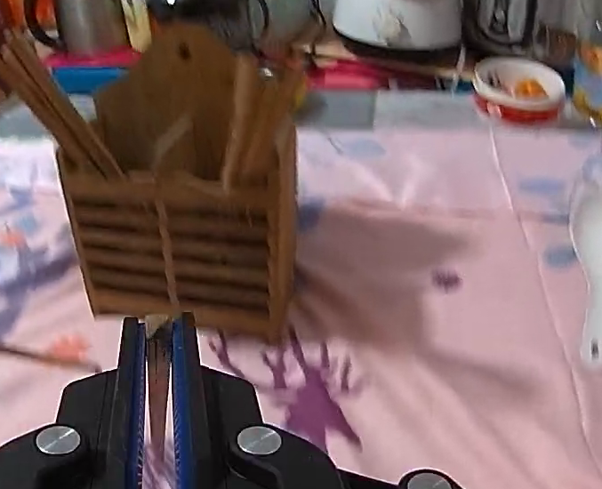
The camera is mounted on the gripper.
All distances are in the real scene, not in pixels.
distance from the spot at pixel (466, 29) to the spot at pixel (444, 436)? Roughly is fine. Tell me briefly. Somewhere around 75 centimetres.
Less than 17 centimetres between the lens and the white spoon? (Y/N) N.
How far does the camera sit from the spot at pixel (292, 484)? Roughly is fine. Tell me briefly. Somewhere near 8 centimetres.
